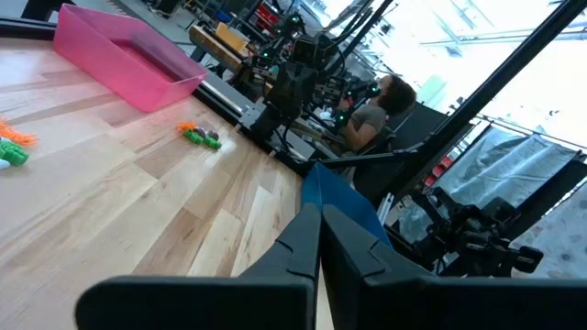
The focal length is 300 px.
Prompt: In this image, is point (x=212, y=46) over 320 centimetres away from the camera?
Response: no

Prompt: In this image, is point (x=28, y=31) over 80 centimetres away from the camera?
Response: no

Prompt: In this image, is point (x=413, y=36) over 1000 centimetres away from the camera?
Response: no

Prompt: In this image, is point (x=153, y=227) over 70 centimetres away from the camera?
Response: no

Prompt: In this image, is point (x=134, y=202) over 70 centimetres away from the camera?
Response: no

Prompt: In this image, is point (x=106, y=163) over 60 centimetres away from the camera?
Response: no

